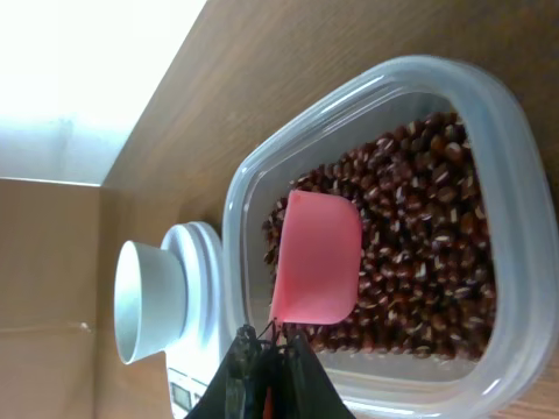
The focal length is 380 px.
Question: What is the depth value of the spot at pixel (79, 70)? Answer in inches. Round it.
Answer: 24 inches

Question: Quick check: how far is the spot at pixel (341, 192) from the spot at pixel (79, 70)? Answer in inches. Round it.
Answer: 24 inches

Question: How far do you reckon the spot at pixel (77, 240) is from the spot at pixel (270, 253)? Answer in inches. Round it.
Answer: 42 inches

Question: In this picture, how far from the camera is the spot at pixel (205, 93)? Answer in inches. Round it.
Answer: 19 inches

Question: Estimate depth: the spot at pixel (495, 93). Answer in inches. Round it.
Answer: 4 inches

